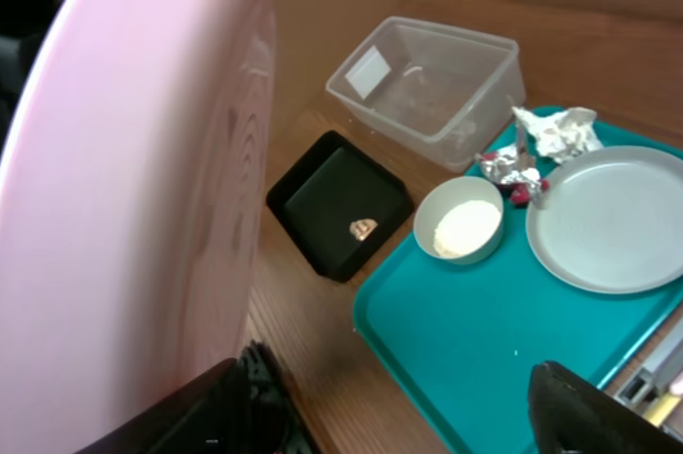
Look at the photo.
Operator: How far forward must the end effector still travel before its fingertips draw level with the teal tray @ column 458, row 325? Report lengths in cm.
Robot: about 34.2 centimeters
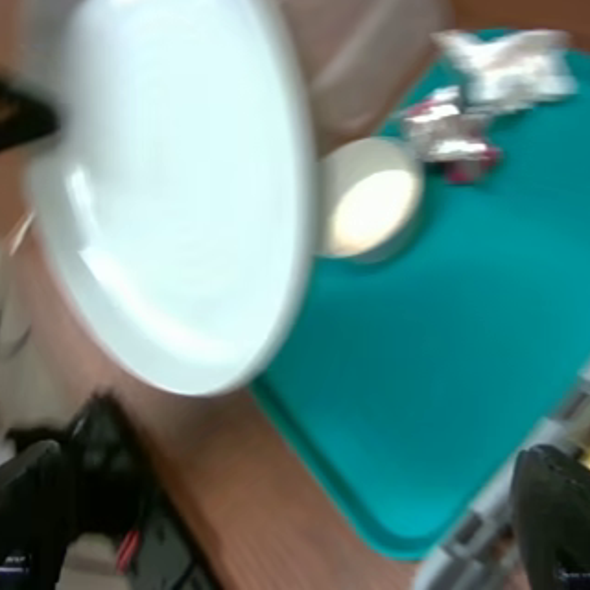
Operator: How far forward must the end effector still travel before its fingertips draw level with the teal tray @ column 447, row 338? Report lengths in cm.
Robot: about 34.4 centimeters
